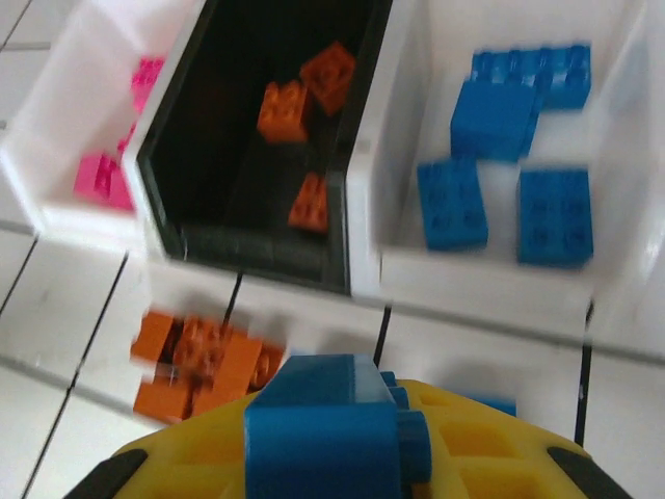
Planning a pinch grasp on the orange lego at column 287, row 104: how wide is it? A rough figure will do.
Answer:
Around 33 mm.
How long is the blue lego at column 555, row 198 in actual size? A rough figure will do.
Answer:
Around 50 mm.
